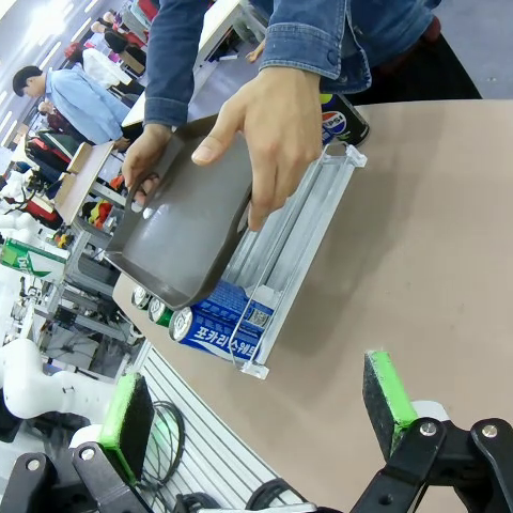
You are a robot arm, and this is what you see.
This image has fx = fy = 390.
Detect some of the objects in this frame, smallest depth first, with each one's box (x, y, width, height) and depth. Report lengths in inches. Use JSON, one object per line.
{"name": "blue beverage can", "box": [169, 307, 90, 53], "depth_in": 19.2}
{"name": "blue beverage can", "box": [195, 280, 79, 53], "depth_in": 20.3}
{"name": "green beverage can", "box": [149, 297, 24, 30], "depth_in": 21.6}
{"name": "black Pepsi can", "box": [321, 94, 49, 52], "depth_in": 23.2}
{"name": "green beverage can", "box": [131, 286, 21, 24], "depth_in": 23.7}

